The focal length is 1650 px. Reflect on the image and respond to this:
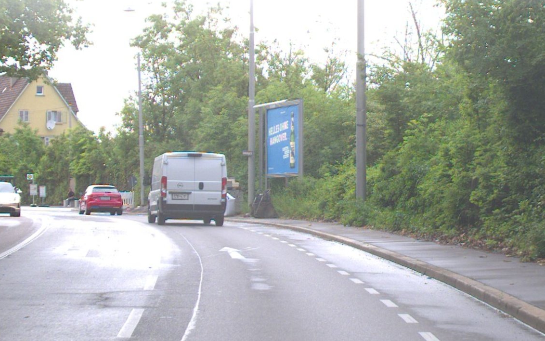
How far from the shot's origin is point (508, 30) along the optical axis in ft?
97.4

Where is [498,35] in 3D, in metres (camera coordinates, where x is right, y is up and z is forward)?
(3.94, 2.34, 28.70)

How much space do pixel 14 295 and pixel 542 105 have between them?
12.6 metres

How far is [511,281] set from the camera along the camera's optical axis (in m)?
20.6

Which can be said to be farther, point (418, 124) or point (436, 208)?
point (418, 124)

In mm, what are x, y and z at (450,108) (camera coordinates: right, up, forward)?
(4603, 1585, 42599)

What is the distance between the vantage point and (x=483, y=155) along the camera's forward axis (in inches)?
1354

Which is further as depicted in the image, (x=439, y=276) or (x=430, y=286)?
(x=439, y=276)

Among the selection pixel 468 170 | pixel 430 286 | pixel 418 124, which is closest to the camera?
pixel 430 286

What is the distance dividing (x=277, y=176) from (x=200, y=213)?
1645 centimetres

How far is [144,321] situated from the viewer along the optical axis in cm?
1567

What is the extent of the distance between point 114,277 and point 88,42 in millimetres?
26559

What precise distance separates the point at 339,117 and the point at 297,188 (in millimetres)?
4427

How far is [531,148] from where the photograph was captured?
29.0 metres

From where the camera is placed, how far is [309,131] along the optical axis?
203 feet

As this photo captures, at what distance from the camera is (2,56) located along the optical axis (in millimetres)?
44694

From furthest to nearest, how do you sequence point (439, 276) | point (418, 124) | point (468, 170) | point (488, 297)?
point (418, 124) > point (468, 170) > point (439, 276) > point (488, 297)

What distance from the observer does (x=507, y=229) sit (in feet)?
99.9

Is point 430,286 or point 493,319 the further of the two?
point 430,286

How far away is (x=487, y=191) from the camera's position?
103ft

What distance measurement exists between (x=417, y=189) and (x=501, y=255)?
571 inches

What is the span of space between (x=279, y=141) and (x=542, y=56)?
121 ft

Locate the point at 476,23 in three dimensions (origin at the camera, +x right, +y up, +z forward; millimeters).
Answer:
(3575, 2548, 28833)
